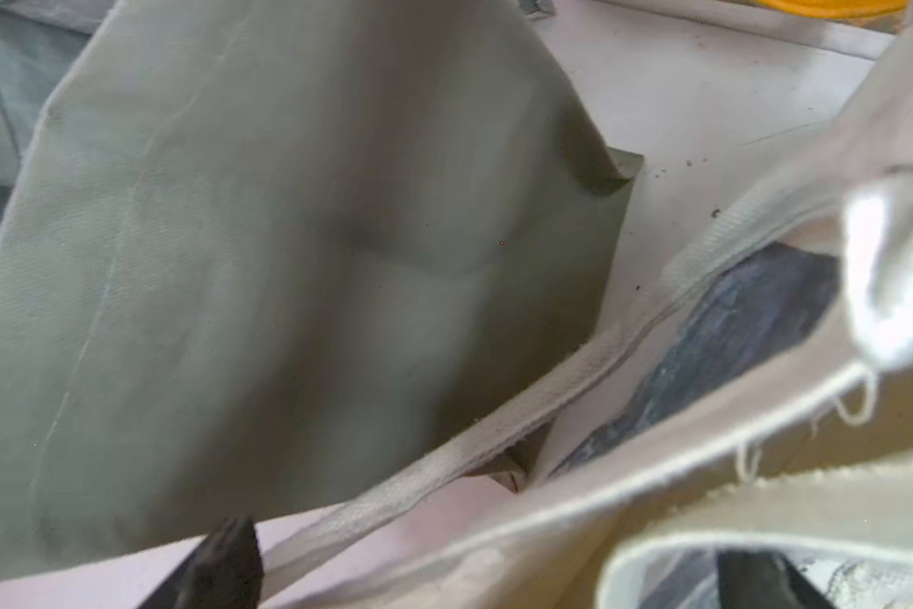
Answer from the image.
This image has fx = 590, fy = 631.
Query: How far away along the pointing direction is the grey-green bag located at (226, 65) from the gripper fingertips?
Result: 9.8 cm
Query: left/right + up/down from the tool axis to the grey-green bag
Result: 6.9 cm to the left, 5.1 cm up
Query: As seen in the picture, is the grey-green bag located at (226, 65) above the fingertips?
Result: yes
